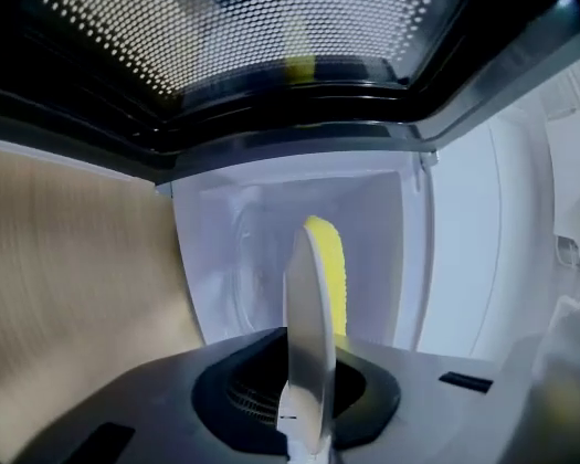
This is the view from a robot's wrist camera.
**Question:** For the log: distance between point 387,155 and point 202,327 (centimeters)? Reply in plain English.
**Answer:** Point 387,155 and point 202,327 sit about 22.5 cm from each other.

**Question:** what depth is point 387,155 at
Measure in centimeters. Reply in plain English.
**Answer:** From where the picture was taken, point 387,155 is about 11.0 cm away.

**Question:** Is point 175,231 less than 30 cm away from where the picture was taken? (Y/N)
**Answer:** Y

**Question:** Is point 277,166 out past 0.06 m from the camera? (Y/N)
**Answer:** Y

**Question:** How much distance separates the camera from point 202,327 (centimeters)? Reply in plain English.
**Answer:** From the viewpoint of this photo, point 202,327 is 14.1 cm away.

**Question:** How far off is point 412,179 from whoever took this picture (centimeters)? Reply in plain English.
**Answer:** Point 412,179 sits 11.6 cm from the camera.

